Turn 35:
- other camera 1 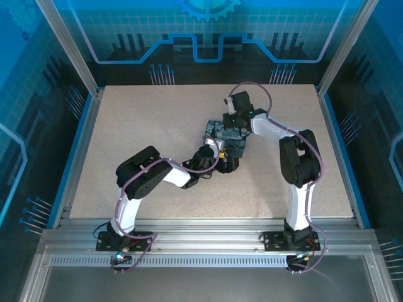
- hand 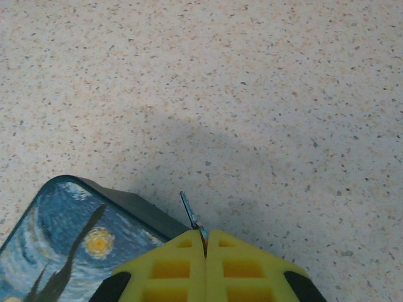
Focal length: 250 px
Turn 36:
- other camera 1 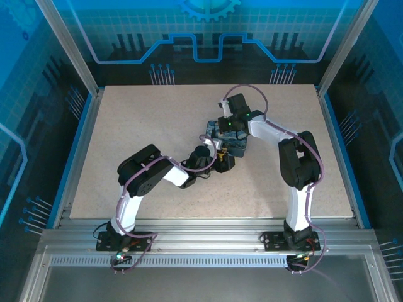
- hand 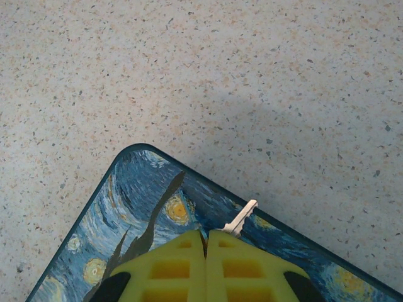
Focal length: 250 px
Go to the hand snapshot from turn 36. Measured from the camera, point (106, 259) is 11 cm away.
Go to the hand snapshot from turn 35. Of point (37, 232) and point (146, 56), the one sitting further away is point (146, 56).
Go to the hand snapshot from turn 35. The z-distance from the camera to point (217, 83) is 20 cm.
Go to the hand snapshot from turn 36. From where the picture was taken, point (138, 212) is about 11 cm away.
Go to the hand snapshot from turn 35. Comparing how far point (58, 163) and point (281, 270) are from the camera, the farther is point (58, 163).
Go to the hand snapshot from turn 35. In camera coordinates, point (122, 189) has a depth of 19 cm.
